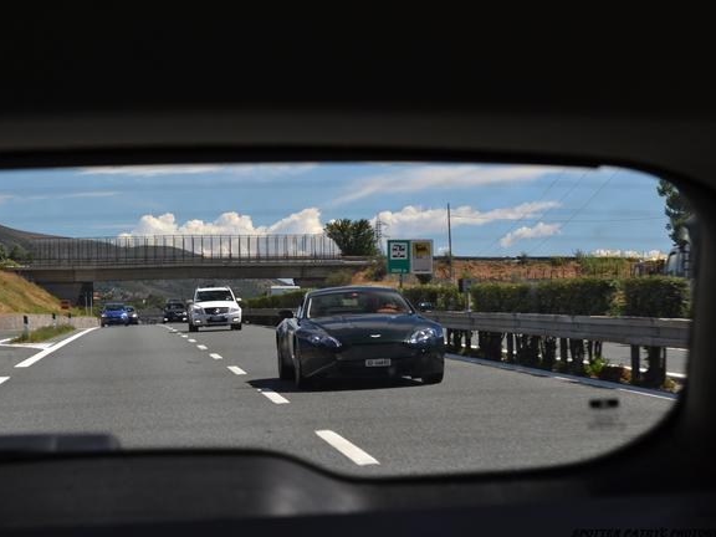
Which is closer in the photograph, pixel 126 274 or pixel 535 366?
pixel 126 274

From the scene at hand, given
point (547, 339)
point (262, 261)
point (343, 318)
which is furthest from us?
point (547, 339)

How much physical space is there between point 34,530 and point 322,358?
8727mm

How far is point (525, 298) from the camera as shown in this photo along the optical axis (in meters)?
26.4

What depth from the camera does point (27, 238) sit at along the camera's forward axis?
5690 mm

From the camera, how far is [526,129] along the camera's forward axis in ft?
14.0

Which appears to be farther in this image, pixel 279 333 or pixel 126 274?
pixel 279 333

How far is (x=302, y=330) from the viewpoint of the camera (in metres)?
13.2

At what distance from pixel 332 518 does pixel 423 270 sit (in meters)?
28.6

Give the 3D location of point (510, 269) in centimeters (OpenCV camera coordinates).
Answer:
(175, 1, 1258)

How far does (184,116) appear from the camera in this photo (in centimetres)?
407

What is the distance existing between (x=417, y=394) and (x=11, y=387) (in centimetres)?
589

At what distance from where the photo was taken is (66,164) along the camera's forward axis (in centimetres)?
440

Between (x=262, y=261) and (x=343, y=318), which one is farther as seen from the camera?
(x=343, y=318)

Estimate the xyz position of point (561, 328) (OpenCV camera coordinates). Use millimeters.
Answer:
(2983, 885, 16102)

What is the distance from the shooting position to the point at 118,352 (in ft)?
80.4

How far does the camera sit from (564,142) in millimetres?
4397

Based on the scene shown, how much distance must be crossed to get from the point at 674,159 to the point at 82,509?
107 inches

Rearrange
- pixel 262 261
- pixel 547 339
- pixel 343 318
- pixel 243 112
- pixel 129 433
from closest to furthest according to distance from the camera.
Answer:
pixel 243 112, pixel 262 261, pixel 129 433, pixel 343 318, pixel 547 339

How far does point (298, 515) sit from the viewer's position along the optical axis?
162 inches

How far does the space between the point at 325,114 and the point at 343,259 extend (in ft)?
15.6

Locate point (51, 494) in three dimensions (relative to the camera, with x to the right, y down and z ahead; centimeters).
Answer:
(-127, 93, 452)

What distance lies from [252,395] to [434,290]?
23.1 metres
